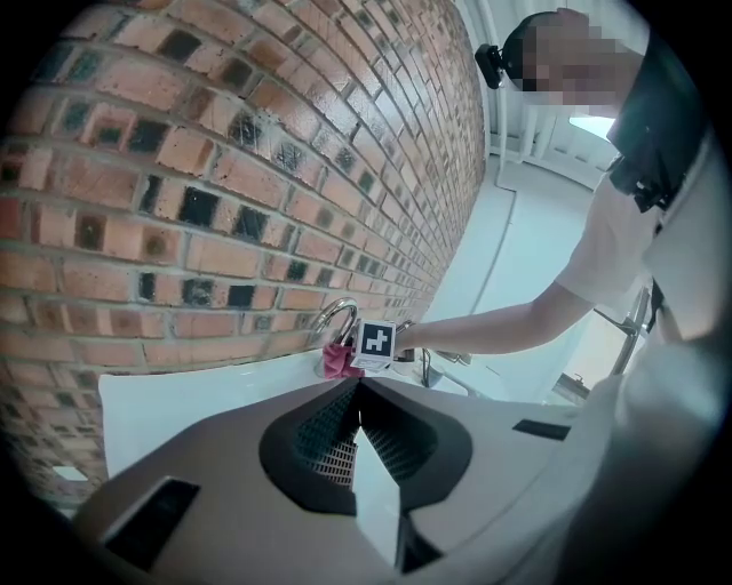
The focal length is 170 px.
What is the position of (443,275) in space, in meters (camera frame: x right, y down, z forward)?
(0.726, -0.130, 1.486)

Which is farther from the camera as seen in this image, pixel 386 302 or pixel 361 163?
pixel 386 302

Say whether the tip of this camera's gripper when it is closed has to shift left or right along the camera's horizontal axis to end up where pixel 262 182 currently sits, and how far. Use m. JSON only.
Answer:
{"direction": "left", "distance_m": 0.156}

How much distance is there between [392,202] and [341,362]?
45.8cm

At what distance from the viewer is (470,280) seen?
1.43 m

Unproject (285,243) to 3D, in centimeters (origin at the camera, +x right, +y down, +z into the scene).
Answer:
(-13.9, -8.3, 28.7)

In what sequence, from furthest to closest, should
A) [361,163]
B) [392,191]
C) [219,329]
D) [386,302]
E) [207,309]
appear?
[386,302] → [392,191] → [361,163] → [219,329] → [207,309]

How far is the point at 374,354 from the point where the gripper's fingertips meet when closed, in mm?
175

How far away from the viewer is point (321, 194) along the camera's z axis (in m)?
0.29

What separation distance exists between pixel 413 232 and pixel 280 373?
2.126 ft

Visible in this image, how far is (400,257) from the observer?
0.66 meters

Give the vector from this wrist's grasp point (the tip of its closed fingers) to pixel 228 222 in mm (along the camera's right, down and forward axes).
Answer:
(-200, -150, 89)

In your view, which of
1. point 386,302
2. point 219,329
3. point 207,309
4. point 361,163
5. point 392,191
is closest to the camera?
point 207,309

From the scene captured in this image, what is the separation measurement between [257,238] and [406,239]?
1.706 ft

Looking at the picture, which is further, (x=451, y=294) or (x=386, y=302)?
(x=451, y=294)

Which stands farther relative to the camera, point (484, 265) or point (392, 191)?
point (484, 265)

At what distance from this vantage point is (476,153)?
884 millimetres

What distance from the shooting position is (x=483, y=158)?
42.44 inches

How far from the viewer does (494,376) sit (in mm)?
1159

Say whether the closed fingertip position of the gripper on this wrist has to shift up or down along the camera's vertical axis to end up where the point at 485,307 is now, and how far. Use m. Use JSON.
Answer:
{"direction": "down", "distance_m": 0.106}

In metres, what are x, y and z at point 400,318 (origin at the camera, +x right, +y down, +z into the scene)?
(0.231, 0.174, 1.043)

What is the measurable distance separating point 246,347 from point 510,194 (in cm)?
217.6

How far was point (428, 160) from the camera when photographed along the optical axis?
49.6cm

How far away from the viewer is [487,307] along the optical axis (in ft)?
4.39

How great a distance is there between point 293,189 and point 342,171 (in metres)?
0.11

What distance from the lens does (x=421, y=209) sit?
0.61 m

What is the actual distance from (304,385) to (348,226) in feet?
1.34
